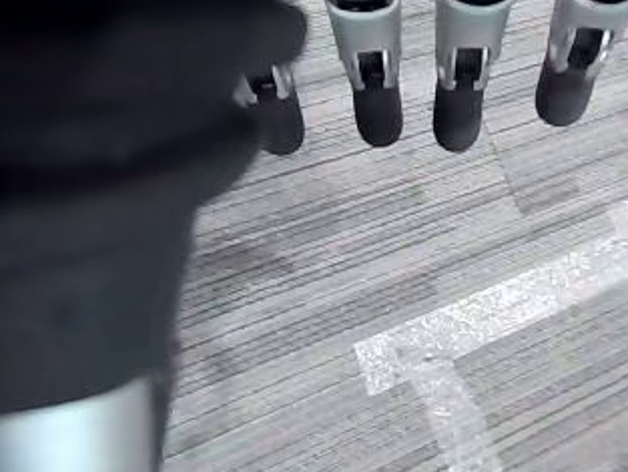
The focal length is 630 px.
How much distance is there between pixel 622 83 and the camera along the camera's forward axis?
731mm

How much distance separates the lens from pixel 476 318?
2.049 feet

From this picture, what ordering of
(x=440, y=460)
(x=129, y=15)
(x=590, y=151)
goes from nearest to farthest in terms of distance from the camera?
(x=129, y=15), (x=440, y=460), (x=590, y=151)

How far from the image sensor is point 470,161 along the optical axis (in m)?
0.663

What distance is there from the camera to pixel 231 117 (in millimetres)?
64

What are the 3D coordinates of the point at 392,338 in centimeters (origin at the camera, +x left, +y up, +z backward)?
(-7.5, -9.9, -60.3)

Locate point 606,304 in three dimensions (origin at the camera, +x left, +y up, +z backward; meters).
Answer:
(-0.316, -0.074, -0.658)

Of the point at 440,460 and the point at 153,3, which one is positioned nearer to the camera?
the point at 153,3

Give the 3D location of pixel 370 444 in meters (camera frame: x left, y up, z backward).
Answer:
(-0.052, -0.192, -0.578)

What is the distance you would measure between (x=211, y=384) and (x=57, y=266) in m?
0.522

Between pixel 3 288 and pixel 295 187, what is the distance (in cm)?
56.2

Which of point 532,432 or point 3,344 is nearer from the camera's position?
point 3,344

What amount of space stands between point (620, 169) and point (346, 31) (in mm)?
652

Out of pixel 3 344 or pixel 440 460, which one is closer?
pixel 3 344

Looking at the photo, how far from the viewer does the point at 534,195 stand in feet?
2.192

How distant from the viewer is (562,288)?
0.651m

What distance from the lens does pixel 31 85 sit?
51mm

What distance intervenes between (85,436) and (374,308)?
0.541m

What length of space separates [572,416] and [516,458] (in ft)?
0.252

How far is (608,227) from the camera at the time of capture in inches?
26.69

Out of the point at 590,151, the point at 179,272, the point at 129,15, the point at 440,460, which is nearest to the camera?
the point at 129,15

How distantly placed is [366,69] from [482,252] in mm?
510

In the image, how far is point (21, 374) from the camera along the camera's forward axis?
6.5 cm
